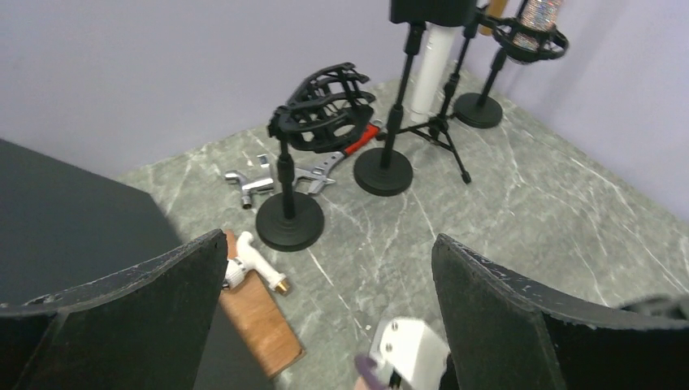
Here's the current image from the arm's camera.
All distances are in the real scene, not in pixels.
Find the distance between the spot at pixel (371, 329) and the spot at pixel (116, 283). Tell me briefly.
That's roughly 0.427 meters.
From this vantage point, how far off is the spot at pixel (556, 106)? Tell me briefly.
Estimated at 0.772 meters.
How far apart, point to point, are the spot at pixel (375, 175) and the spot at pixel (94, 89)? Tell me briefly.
0.451 meters
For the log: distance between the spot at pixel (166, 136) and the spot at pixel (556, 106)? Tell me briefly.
Roughly 0.806 meters in a straight line.
